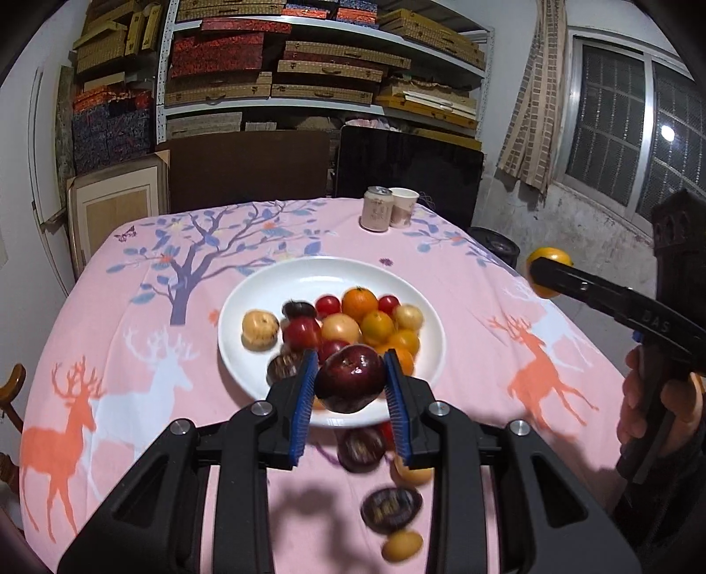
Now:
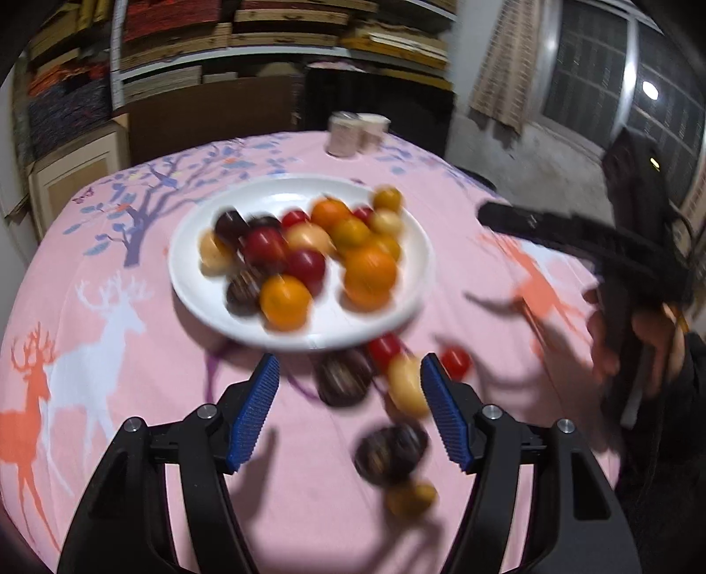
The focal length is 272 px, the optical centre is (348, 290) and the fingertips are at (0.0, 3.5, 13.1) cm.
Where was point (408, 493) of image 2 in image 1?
[402, 540]
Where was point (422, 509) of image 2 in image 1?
[411, 554]
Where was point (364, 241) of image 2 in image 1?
[387, 333]
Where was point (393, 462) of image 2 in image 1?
[390, 514]
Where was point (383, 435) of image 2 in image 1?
[385, 493]
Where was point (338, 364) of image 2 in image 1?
[357, 437]
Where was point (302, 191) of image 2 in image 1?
[335, 273]
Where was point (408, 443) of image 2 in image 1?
[404, 501]
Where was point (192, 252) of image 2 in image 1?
[236, 326]
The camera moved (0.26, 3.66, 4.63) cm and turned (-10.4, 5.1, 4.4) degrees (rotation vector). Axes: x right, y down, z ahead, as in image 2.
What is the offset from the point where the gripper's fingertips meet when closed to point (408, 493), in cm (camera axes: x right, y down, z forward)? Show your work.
Match in image 1: (402, 540)
Lens distortion: too large to triangulate
Depth by eye ≈ 12.4 cm
Right of the camera ≈ 3.5 cm
Down from the camera ≈ 11.9 cm
From the fingertips = (right, down, depth) - fingertips = (3.5, 11.9, 12.4) - (0.0, 3.5, 13.1) = (3.5, 8.4, -0.7) cm
Between the fingers? no
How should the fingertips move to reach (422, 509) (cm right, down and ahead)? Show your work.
Match in image 1: (411, 554)
Lens distortion: too large to triangulate
Depth by eye ≈ 11.7 cm
Right of the camera ≈ 4.4 cm
Down from the camera ≈ 12.9 cm
From the fingertips = (right, down, depth) - fingertips = (4.4, 12.9, 11.7) - (0.0, 3.5, 13.1) = (4.4, 9.4, -1.4) cm
Between the fingers? no
